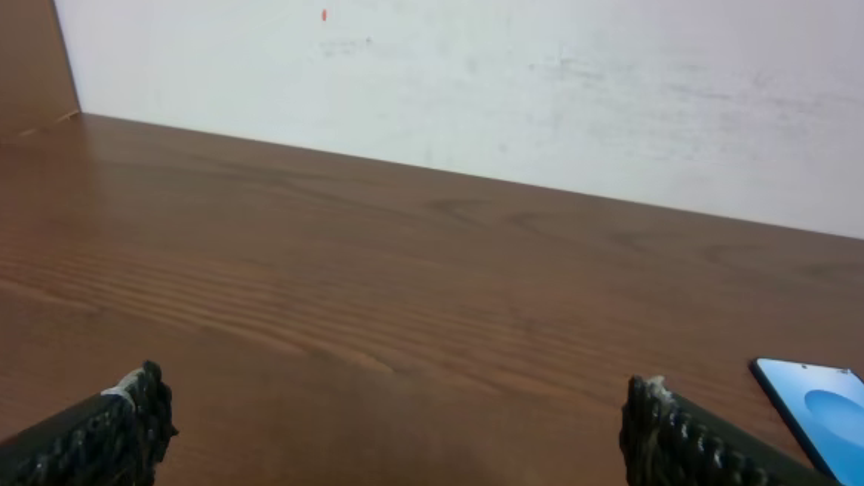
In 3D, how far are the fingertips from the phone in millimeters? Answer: 382mm
